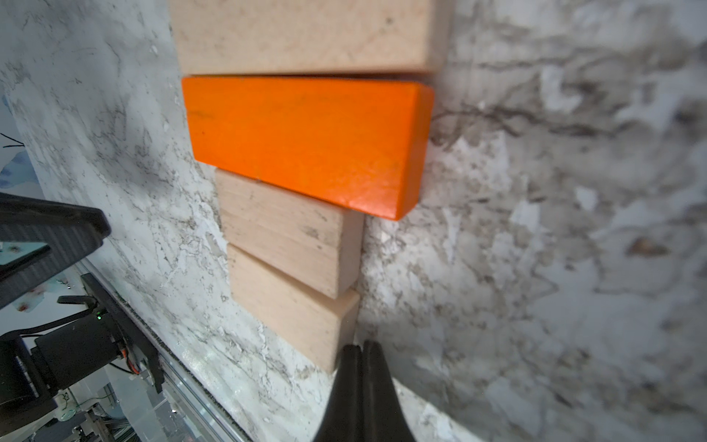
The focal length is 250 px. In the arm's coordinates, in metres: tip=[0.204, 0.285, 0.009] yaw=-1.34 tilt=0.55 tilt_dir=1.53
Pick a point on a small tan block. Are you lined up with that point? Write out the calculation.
Small tan block: pixel (313, 319)
Going straight down, the gripper lands at: (363, 351)
Error right in the picture: about -0.011 m
Error up in the picture: about 0.020 m
Picture right, in the arm's axes = (cos(yaw), sin(yaw)) = (cos(-1.34), sin(-1.34)) = (0.229, -0.973)
Picture up, in the arm's axes = (-sin(yaw), cos(yaw)) = (0.973, 0.229)
Move = error right * picture right + error up * picture up = -0.011 * (0.229, -0.973) + 0.020 * (0.973, 0.229) = (0.017, 0.015) m
Target = tip + move = (0.204, 0.285) + (0.017, 0.015) = (0.221, 0.300) m
Length of the move = sqrt(0.017^2 + 0.015^2) = 0.023 m
Lined up (within 0.02 m)? 0.023 >= 0.02, so no
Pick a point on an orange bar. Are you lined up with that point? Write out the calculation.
Orange bar: pixel (330, 139)
Going straight down, the gripper lands at: (363, 351)
Error right in the picture: about -0.001 m
Error up in the picture: about 0.076 m
Picture right, in the arm's axes = (cos(yaw), sin(yaw)) = (cos(-1.34), sin(-1.34)) = (0.229, -0.973)
Picture up, in the arm's axes = (-sin(yaw), cos(yaw)) = (0.973, 0.229)
Move = error right * picture right + error up * picture up = -0.001 * (0.229, -0.973) + 0.076 * (0.973, 0.229) = (0.074, 0.018) m
Target = tip + move = (0.204, 0.285) + (0.074, 0.018) = (0.278, 0.303) m
Length of the move = sqrt(0.074^2 + 0.018^2) = 0.076 m
Lined up (within 0.02 m)? 0.076 >= 0.02, so no
